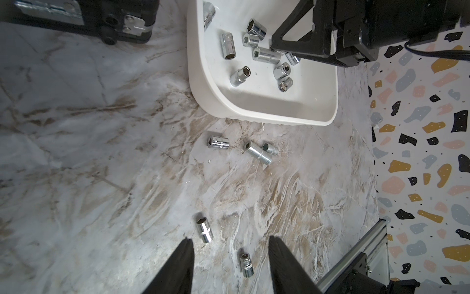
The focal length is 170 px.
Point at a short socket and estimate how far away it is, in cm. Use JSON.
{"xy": [281, 71], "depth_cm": 26.6}
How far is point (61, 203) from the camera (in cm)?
13.6
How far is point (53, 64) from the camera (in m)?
0.136
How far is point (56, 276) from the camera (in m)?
0.132
